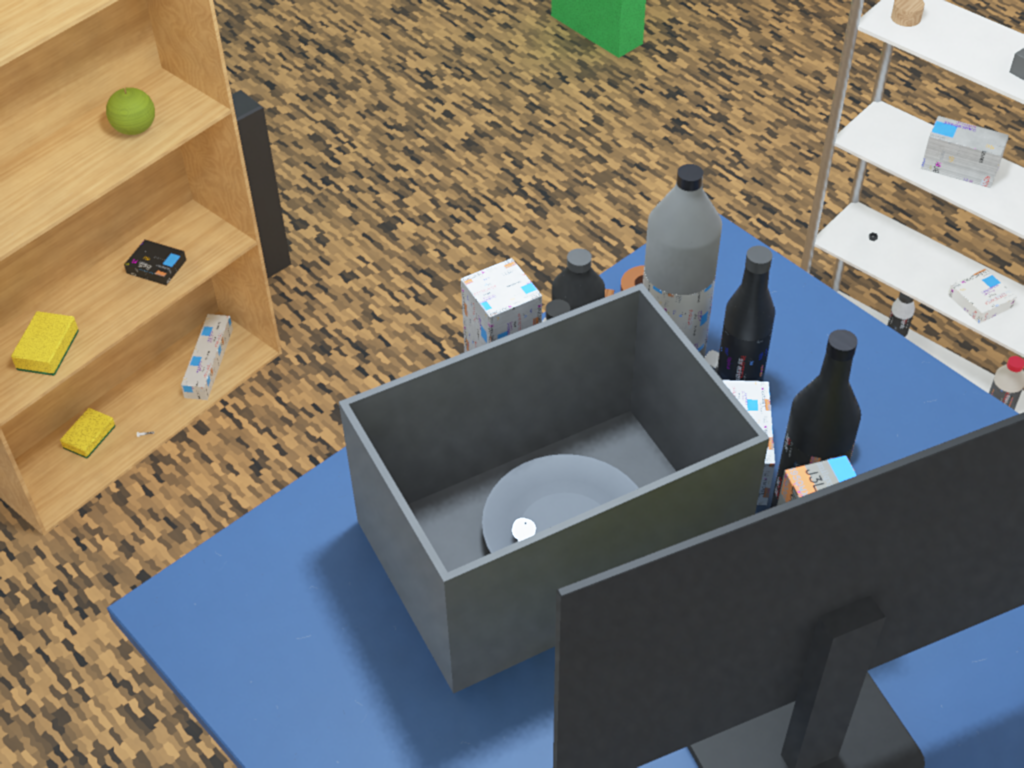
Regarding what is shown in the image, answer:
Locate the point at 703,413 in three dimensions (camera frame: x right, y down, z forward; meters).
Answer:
(0.216, 0.033, 1.634)

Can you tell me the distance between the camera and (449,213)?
10.634 feet

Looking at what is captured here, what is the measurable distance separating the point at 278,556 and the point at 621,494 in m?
0.411

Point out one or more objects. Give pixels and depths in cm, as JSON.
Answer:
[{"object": "bottle", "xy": [684, 255], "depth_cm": 170.4}]

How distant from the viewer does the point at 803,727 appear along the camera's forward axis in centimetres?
143.2

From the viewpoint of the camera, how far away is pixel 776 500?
1.701 meters

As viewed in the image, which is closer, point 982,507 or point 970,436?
point 970,436

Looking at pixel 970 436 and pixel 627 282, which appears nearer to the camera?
pixel 970 436

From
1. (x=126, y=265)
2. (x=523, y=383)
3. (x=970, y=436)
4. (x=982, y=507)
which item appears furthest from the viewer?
(x=126, y=265)

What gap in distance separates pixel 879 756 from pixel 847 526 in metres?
0.417

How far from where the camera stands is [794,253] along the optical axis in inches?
123.80

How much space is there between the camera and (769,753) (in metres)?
1.517

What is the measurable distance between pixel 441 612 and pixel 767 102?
2.309 m

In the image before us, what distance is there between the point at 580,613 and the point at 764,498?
0.648m

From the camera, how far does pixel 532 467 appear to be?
174.9 cm

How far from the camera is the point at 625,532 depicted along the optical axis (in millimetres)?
1515

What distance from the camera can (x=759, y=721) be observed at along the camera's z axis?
5.057 feet

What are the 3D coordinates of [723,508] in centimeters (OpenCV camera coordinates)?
(23.0, 13.6, 158.2)
